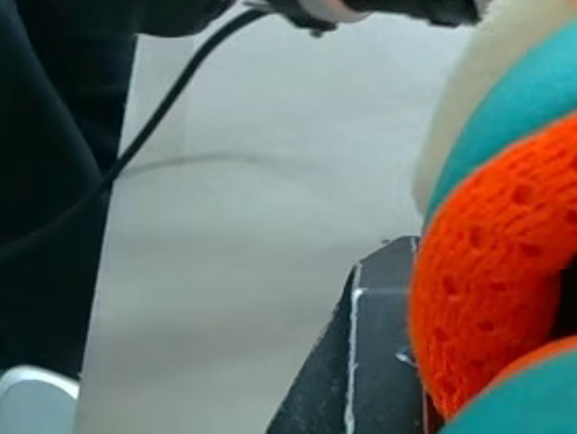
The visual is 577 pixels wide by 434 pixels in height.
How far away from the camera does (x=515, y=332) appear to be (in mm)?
58

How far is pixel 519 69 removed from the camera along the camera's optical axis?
0.203 feet

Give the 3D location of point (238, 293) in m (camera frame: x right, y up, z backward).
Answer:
(-0.019, -0.030, -0.336)

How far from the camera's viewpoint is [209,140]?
0.404m

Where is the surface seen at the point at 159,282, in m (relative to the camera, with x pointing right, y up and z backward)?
(-0.052, -0.027, -0.348)

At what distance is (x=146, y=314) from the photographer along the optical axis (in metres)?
0.338

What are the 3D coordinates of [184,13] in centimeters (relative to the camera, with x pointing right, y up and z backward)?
(-3.0, 5.9, -24.2)

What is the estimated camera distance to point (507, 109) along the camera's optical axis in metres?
0.059

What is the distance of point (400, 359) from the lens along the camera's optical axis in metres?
0.069

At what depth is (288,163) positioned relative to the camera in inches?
15.12

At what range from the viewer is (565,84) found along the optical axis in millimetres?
57

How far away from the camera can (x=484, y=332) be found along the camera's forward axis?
0.190 feet

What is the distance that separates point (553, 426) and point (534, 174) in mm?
17
